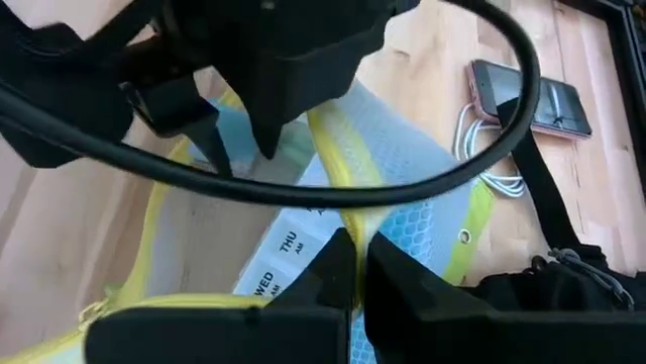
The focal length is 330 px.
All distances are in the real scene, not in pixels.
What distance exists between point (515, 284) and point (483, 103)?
6.96 inches

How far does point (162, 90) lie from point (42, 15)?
0.18 meters

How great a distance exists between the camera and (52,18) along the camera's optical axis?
23.8 cm

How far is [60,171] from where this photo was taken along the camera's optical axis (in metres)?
0.21

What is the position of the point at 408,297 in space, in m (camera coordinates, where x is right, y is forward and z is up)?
(0.016, 0.062, -0.022)

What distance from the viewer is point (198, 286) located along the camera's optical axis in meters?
0.22

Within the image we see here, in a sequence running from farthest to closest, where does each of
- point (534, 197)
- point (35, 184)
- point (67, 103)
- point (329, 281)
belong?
point (534, 197), point (35, 184), point (67, 103), point (329, 281)

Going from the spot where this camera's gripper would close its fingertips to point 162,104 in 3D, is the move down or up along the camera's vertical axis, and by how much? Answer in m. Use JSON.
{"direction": "up", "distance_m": 0.054}

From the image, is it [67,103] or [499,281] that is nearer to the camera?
[67,103]

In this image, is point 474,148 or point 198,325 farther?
point 474,148

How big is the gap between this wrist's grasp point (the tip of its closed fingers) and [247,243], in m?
0.14

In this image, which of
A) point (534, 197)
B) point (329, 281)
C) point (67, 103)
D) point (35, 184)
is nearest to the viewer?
point (329, 281)

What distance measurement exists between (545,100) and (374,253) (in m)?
0.38

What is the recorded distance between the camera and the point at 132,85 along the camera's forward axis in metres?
0.14

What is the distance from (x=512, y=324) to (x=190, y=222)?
22.3 cm

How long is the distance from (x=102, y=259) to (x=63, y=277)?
0.072ft

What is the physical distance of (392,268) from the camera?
2.95 inches

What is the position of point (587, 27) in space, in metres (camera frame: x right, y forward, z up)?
(0.371, 0.456, 0.218)

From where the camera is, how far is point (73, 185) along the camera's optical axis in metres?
0.21

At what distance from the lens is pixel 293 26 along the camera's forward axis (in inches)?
3.83

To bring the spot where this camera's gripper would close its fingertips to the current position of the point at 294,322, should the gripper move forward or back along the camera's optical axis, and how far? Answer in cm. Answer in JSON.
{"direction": "back", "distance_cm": 7.5}

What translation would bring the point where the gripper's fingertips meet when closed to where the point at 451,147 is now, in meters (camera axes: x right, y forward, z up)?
(0.115, 0.212, 0.054)

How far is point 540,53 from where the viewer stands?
407 mm

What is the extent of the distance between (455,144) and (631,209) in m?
0.24

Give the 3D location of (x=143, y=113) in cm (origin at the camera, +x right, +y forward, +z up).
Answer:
(-8.1, 14.7, 3.1)

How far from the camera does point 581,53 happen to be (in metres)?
0.43

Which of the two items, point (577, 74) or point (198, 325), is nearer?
point (198, 325)
